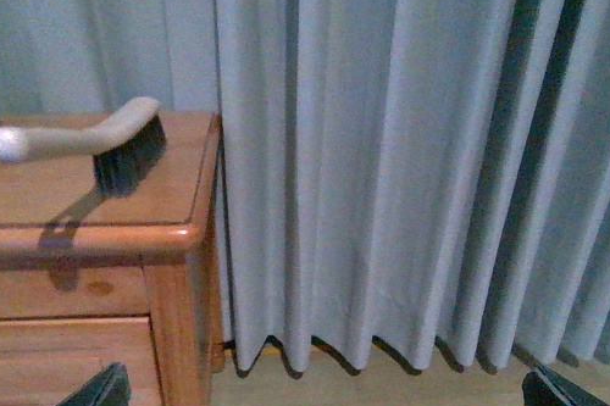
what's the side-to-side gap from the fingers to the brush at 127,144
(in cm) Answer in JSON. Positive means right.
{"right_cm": -16.7}
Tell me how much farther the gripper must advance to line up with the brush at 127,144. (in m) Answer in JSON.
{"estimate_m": 0.412}
